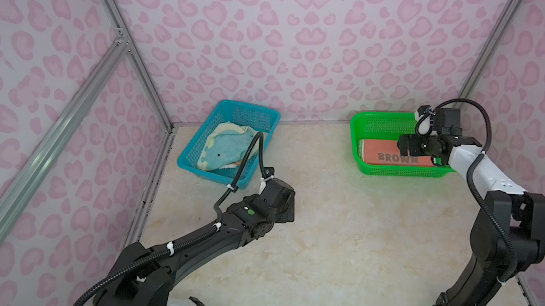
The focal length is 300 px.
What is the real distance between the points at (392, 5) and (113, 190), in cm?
104.2
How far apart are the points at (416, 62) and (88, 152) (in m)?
1.08
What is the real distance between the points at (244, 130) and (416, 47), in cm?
68.5
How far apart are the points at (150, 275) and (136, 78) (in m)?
0.84
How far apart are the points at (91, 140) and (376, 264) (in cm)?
88.6
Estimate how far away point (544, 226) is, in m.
0.49
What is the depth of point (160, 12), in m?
0.91
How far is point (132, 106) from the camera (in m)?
1.02
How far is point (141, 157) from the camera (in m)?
1.09
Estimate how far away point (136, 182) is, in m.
1.06
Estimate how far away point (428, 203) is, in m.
0.99
